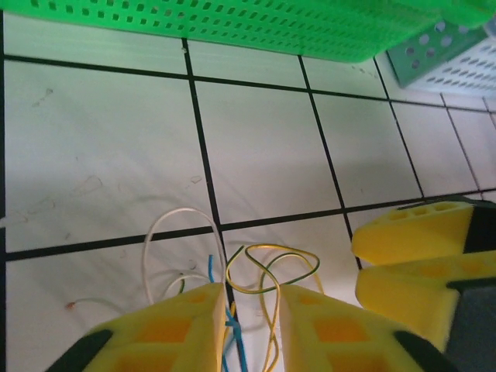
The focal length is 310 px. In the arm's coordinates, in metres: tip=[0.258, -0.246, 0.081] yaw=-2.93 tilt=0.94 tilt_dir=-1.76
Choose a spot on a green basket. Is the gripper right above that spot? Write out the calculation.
Green basket: at (338, 30)
Going straight down, the gripper lands at: (181, 303)
Error right in the picture ≈ 0.082 m
Error up in the picture ≈ 0.176 m
Picture right, in the arm's axes = (cos(yaw), sin(yaw)) = (cos(-2.93), sin(-2.93)) = (-0.978, -0.210)
Picture up, in the arm's axes = (-sin(yaw), cos(yaw)) = (0.210, -0.978)
Move = error right · picture right + error up · picture up = 0.082 · (-0.978, -0.210) + 0.176 · (0.210, -0.978) = (-0.043, -0.189) m
Target = tip + move = (0.258, -0.246) + (-0.043, -0.189) = (0.215, -0.435) m
Length of the move = √((-0.043)² + (-0.189)²) = 0.194 m
Lined up (within 0.02 m)? 0.194 ≥ 0.02, so no
